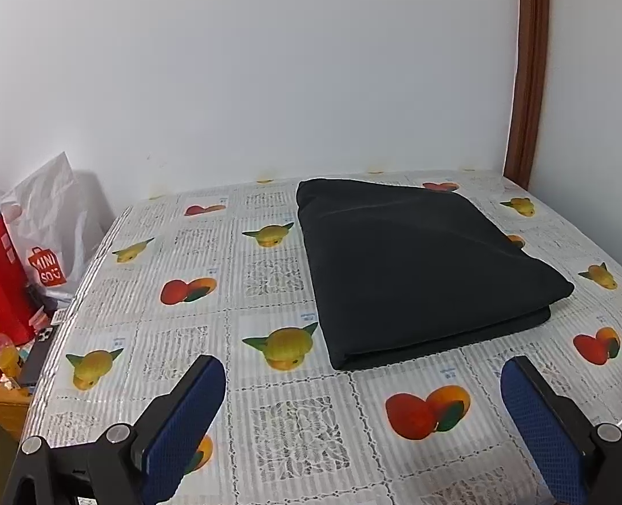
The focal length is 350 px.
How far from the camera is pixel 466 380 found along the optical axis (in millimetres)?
304

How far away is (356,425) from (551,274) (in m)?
0.277

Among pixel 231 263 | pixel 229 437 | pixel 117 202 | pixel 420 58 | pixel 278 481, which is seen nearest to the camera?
pixel 278 481

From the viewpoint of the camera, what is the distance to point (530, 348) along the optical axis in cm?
32.5

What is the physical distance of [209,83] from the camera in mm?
623

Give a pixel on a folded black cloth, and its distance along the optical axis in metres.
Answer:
(426, 270), 0.362 metres

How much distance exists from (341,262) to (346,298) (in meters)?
0.056

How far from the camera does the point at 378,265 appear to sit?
37.9cm

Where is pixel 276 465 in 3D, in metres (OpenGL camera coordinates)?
(-0.034, -0.173, -0.250)

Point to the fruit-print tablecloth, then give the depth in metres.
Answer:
[306,418], 0.287 metres

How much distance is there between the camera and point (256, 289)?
1.460ft

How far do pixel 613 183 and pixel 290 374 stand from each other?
2.203ft

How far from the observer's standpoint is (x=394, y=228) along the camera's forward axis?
42.3 centimetres

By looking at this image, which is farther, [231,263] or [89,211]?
[89,211]

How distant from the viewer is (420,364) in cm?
32.5

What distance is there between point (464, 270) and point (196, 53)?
24.30 inches

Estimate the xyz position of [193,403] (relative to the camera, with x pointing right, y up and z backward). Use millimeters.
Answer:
(-35, -43, -92)

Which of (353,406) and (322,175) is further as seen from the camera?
(322,175)

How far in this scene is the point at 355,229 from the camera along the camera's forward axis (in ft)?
1.433
